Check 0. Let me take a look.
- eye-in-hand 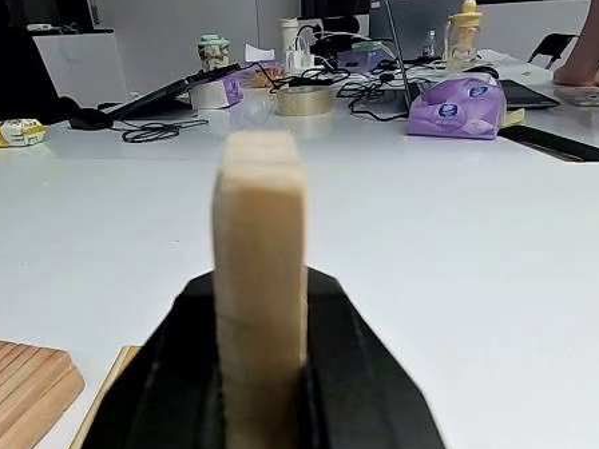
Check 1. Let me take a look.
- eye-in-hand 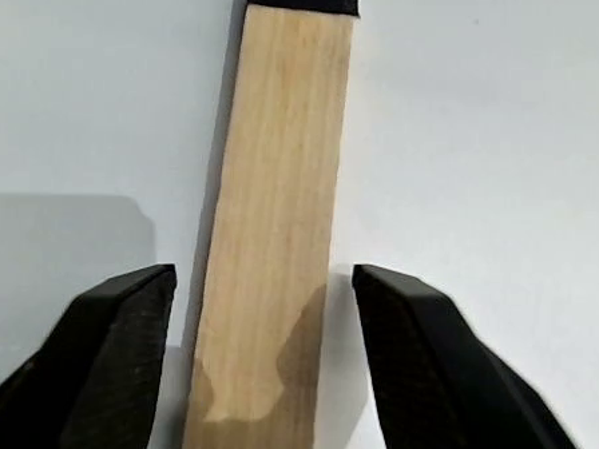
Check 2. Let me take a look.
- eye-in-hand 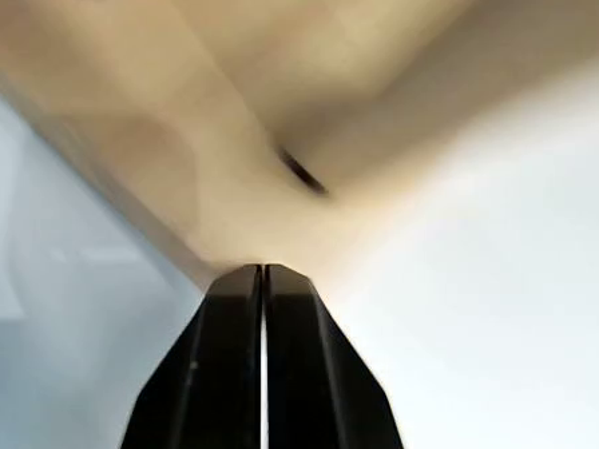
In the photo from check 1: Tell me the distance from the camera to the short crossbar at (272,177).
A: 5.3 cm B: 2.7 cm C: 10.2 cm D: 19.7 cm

C

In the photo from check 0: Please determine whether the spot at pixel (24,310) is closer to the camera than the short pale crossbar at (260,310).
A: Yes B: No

B

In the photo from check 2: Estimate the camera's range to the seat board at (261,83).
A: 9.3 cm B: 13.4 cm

B

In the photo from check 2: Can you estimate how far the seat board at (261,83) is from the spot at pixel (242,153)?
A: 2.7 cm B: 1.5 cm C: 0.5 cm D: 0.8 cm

A

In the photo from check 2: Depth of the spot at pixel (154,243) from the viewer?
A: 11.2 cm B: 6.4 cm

A

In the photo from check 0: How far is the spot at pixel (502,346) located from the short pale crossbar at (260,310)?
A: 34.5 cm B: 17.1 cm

B

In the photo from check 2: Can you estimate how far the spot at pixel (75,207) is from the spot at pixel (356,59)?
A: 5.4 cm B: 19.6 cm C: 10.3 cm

C

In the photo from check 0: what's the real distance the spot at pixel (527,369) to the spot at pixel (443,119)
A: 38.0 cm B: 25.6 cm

A

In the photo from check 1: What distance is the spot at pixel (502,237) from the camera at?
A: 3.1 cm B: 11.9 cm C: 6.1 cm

B

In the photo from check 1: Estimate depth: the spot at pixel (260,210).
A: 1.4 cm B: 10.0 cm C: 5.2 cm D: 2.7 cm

B

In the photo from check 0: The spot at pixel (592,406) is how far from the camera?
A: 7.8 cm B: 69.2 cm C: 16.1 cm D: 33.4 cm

C

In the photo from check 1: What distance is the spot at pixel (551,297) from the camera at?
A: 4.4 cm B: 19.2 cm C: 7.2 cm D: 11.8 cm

D

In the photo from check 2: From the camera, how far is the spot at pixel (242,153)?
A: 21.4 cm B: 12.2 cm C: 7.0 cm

B

